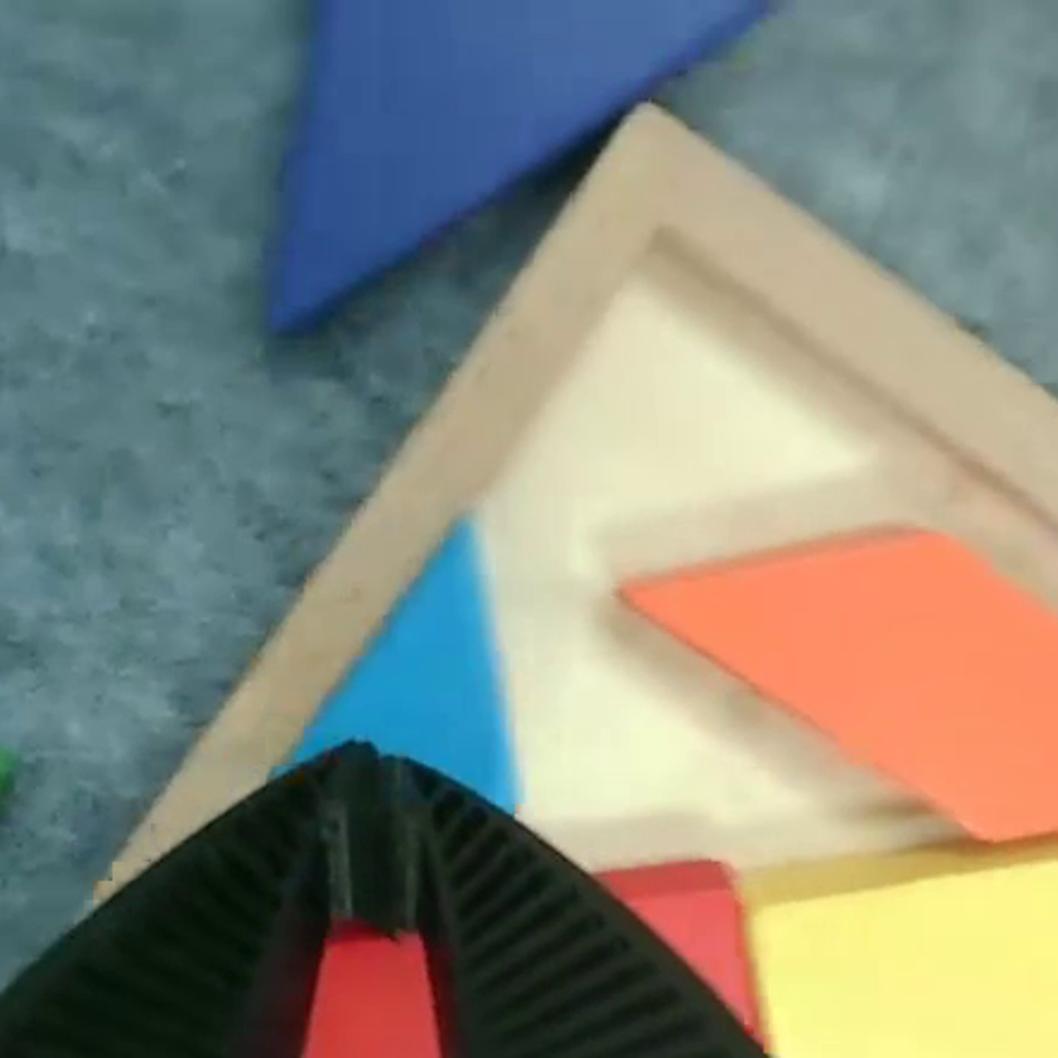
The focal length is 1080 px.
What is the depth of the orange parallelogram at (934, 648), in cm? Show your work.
True span: about 2.5 cm
Opposite edges: (861, 764), (988, 564)
Span in pixels = sqrt((988 - 861)^2 + (764 - 564)^2) = 237 px
Distance = focal length * true span / span in pixels = 1080 * 2.5 / 237 = 11.4 cm
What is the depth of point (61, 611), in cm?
12.9
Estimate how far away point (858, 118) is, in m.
0.116
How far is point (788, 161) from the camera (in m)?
0.117
